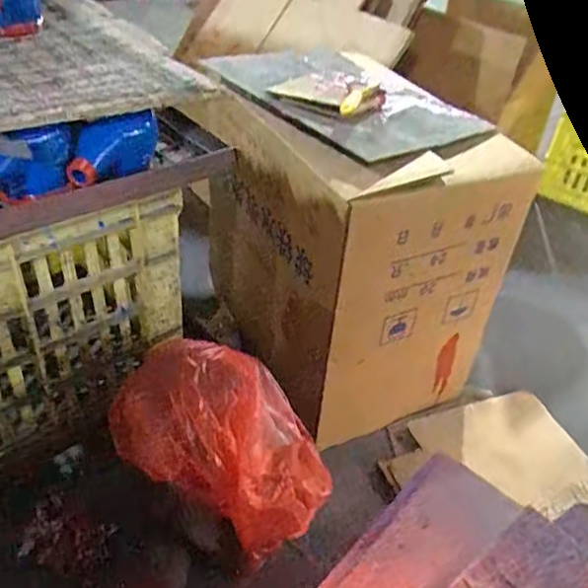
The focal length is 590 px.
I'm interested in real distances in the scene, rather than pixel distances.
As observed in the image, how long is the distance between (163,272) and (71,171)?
177 mm

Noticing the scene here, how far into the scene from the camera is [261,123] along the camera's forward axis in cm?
95.4

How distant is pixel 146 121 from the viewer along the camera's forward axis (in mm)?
652

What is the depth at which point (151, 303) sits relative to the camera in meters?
0.789

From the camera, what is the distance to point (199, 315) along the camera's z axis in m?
1.233

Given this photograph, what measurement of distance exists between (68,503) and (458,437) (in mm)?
611

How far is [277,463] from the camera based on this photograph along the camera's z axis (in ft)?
2.068

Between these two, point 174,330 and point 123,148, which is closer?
point 123,148

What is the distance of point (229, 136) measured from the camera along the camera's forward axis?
3.165 feet

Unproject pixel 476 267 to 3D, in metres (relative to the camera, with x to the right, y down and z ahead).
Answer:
(0.259, -0.037, 0.845)

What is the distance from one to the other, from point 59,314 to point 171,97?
0.936 feet

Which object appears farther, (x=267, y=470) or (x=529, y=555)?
(x=267, y=470)

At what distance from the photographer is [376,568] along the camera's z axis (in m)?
0.493

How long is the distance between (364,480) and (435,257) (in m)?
0.395

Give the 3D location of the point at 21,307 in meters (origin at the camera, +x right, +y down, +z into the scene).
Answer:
(-0.291, 0.014, 0.635)

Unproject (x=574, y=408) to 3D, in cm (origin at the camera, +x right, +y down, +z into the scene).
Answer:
(55.2, 22.6, 116.8)

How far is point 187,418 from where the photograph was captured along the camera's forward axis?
632 millimetres

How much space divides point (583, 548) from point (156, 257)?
1.803ft

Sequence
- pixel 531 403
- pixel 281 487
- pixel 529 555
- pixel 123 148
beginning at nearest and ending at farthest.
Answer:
pixel 529 555, pixel 281 487, pixel 123 148, pixel 531 403

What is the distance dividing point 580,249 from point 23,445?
1.345 meters

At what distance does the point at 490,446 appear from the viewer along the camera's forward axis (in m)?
0.982

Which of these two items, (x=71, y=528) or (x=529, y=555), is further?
(x=71, y=528)

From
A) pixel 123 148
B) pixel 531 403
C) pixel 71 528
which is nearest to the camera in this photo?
pixel 123 148
